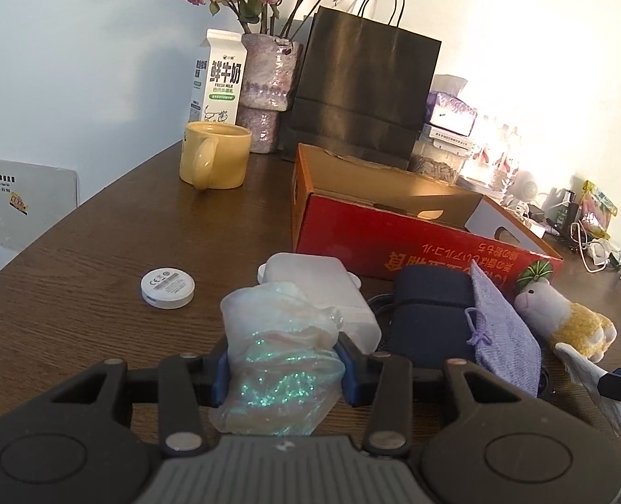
### Estimate the distance between the camera and pixel (410, 25).
a) 42 in
b) 25 in
c) 15 in
d) 9 in
b)

### distance the yellow mug at (214, 154) and the brown table at (80, 293)
a) 9 in
b) 6 in
a)

### how far is it the white plastic box at (317, 279) to the small round white puck at (168, 287)
a) 7 in
b) 4 in
c) 3 in
d) 10 in
b)

### Seen from the camera, which is farther off, the yellow mug at (214, 154) or the dark blue case at (433, 307)?
a) the dark blue case
b) the yellow mug
b)

### Guess how far the brown table at (80, 293) is from the lens.
a) 5 in
b) 9 in
b)

### Of the white plastic box at (317, 279) and pixel (520, 18), which one is farther from the camera?
a) pixel (520, 18)
b) the white plastic box at (317, 279)
a)

### What's the camera depth reading for the open red cardboard box at (382, 233)?
a) 12 in
b) 6 in
c) 57 in
d) 26 in
a)

